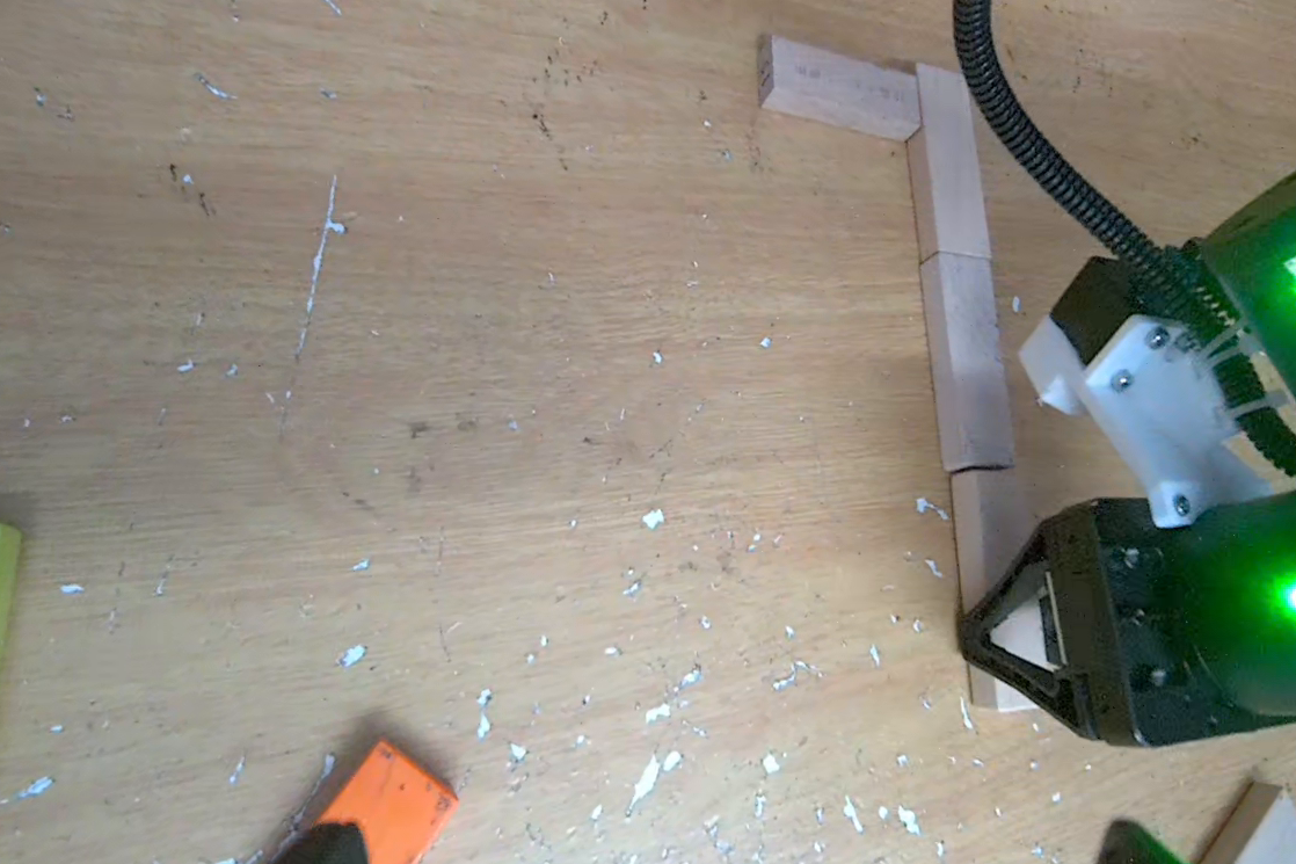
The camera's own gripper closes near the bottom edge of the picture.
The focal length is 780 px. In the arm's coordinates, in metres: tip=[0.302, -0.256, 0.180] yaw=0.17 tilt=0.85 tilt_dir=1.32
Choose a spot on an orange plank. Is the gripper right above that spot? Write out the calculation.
Orange plank: at (397, 807)
Going straight down, the gripper lands at: (485, 742)
Gap right in the image: about -0.026 m
Gap up in the image: about -0.014 m
Image right, in the arm's axes = (cos(yaw), sin(yaw)) = (cos(0.17), sin(0.17)) = (0.986, 0.169)
Image up, in the arm's axes = (-sin(yaw), cos(yaw)) = (-0.169, 0.986)
Move = gap right * image right + gap up * image up = -0.026 * (0.986, 0.169) + (-0.014) * (-0.169, 0.986) = (-0.023, -0.018) m
Target = tip + move = (0.302, -0.256) + (-0.023, -0.018) = (0.279, -0.274) m
Distance to move = sqrt((-0.023)^2 + (-0.018)^2) = 0.029 m
Lined up (within 0.02 m)? 0.029 >= 0.02, so no
